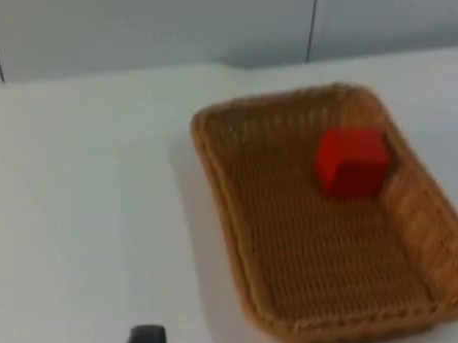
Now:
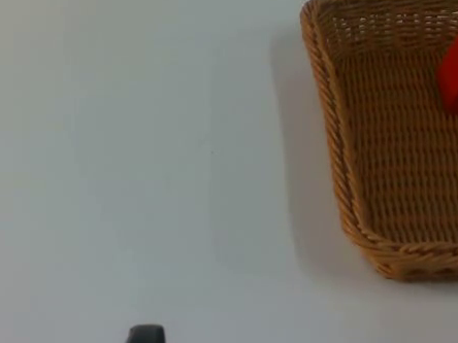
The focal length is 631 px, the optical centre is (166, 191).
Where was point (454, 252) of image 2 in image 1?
[341, 323]
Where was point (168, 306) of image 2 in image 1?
out of view
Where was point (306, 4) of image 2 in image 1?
[194, 116]
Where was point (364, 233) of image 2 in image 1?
[262, 316]
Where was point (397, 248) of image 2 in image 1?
[291, 327]
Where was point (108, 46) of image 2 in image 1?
[22, 168]
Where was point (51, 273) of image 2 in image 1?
out of view
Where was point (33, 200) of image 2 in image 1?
out of view
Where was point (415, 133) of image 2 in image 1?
[301, 218]
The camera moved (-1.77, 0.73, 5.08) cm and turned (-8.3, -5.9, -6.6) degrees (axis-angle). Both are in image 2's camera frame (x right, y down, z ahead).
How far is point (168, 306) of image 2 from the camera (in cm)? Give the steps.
In image 1: out of view, so can't triangulate
Depth by eye ≈ 44.6 cm
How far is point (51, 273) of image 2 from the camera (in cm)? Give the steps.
In image 1: out of view, so can't triangulate
Depth by eye ≈ 46.5 cm
